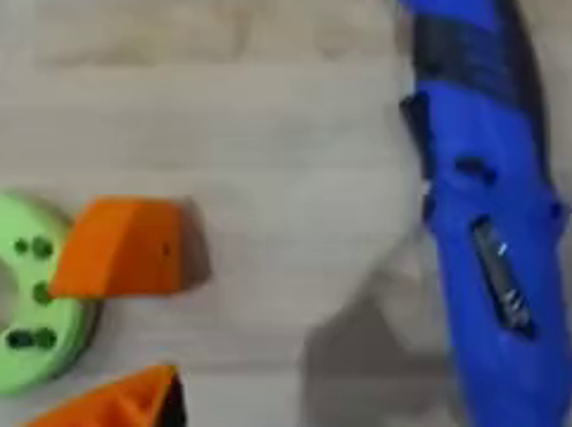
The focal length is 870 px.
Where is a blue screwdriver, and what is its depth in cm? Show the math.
Pixel: (473, 107)
Endpoints: (436, 240), (568, 212)
Size in pixels = √((568 − 436)² + (240 − 212)²) = 135 px
Actual size ≈ 5.3 cm
Distance = focal length × actual size ÷ size in pixels = 870 × 5.3 ÷ 135 = 34.2 cm
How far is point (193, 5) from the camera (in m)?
0.373
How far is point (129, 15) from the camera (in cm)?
37.6
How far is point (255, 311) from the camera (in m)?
0.379
